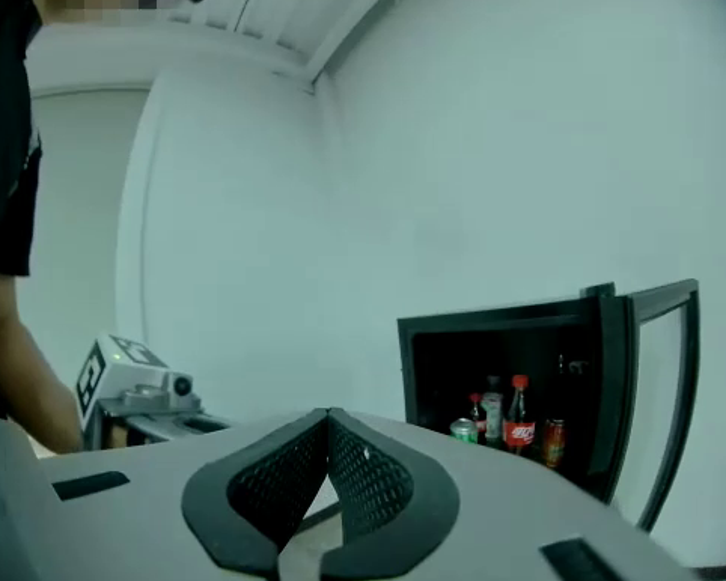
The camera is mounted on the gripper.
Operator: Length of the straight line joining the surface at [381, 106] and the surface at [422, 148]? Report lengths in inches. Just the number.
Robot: 15.2
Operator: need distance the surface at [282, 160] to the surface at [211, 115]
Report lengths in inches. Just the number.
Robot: 17.0
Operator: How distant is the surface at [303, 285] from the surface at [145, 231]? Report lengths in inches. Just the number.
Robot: 27.4
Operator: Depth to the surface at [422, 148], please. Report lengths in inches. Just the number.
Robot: 34.3
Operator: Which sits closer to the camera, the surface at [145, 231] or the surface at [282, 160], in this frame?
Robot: surface at [145, 231]
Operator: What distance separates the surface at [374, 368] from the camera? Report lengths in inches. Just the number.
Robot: 40.3
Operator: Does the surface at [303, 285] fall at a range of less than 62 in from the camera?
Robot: yes
